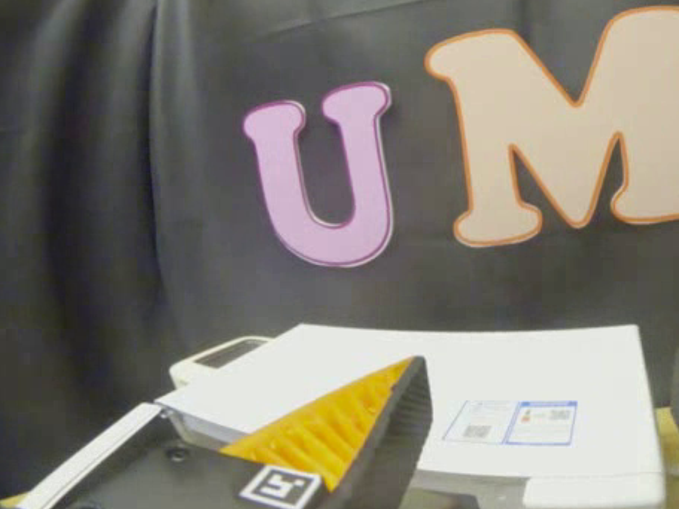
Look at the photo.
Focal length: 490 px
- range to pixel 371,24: 0.62m
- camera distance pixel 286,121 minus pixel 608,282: 0.20m
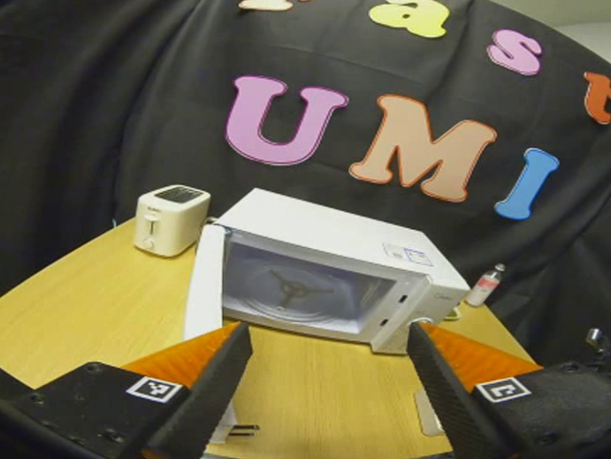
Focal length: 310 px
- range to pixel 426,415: 0.38m
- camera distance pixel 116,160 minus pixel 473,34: 0.22m
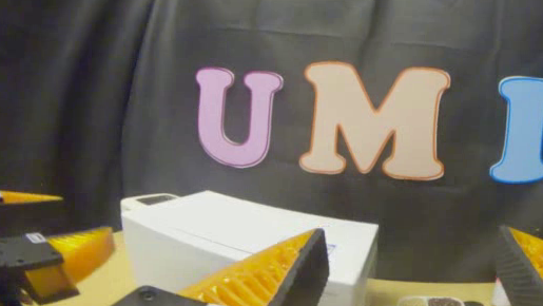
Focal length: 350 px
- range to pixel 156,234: 0.56m
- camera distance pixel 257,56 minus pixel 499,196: 0.23m
